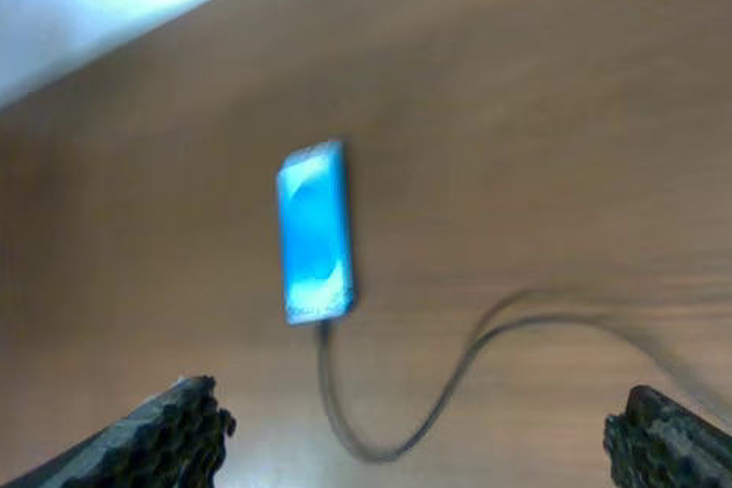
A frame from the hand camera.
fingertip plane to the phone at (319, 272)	34 cm
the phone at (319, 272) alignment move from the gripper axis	10 cm to the left, 17 cm down
